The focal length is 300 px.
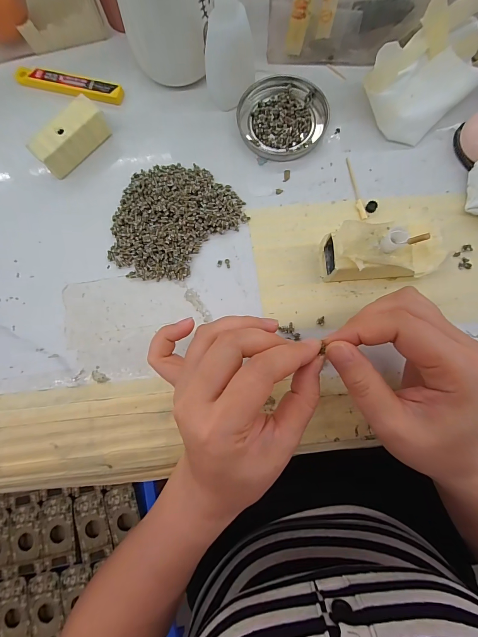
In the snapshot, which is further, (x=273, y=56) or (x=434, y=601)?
(x=273, y=56)

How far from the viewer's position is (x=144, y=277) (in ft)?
0.82

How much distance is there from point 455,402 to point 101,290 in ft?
0.84

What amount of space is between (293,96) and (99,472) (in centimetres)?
35.7

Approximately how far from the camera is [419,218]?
222mm

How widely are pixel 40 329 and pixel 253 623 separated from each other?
0.26 metres

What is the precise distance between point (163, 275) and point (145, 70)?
18.8cm

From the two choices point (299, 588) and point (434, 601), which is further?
point (299, 588)

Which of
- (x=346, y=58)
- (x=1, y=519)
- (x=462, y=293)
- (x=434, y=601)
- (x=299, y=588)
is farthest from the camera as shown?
(x=1, y=519)

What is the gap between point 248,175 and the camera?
0.874 feet

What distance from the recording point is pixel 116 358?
0.804ft

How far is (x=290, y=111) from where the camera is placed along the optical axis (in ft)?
0.89

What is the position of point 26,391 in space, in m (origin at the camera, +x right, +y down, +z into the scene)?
(-0.171, 0.059, 0.242)

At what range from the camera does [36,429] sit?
0.23 meters

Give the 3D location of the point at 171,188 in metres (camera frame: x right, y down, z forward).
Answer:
(-0.058, -0.113, 0.261)

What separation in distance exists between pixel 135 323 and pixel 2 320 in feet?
0.37

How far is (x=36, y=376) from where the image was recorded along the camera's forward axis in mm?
244

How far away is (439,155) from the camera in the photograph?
26.7cm

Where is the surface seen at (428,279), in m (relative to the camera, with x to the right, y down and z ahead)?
(0.154, -0.032, 0.245)

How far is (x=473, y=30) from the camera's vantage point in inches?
9.35

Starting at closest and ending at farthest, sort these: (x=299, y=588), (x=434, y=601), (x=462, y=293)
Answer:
(x=434, y=601)
(x=299, y=588)
(x=462, y=293)

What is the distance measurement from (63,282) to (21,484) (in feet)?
0.53

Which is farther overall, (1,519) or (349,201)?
(1,519)
